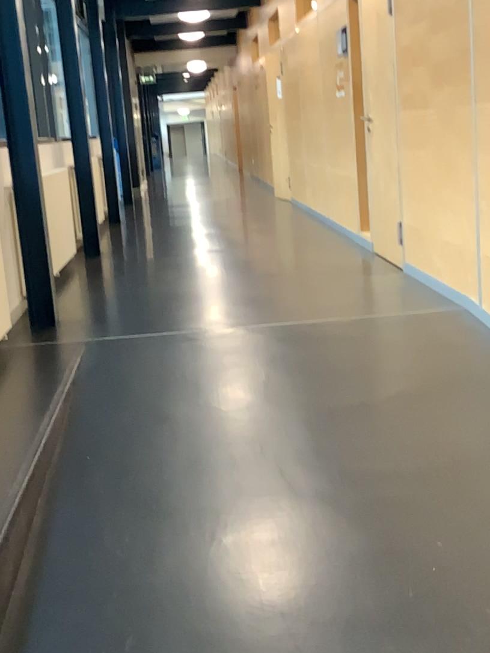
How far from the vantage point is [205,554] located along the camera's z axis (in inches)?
113

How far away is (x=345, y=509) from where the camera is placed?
10.1ft

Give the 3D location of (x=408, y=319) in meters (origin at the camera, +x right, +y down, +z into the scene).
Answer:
(0.83, -0.03, 4.91)

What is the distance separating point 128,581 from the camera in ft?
9.00

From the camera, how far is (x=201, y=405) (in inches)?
157

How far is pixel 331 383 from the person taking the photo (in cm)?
415

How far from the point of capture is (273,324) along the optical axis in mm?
4953

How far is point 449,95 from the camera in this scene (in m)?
5.03

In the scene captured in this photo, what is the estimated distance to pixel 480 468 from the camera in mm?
3300

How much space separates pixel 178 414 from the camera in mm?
3907
